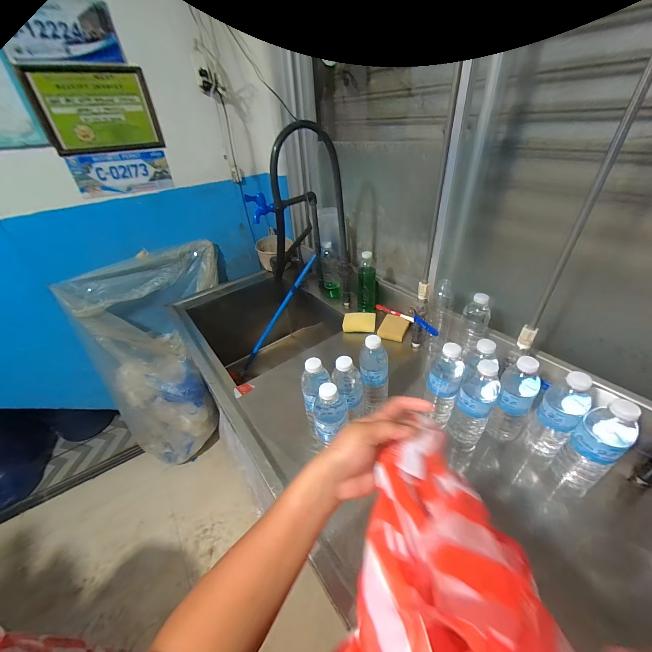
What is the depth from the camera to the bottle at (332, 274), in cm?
107.3
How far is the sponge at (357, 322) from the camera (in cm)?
94.1
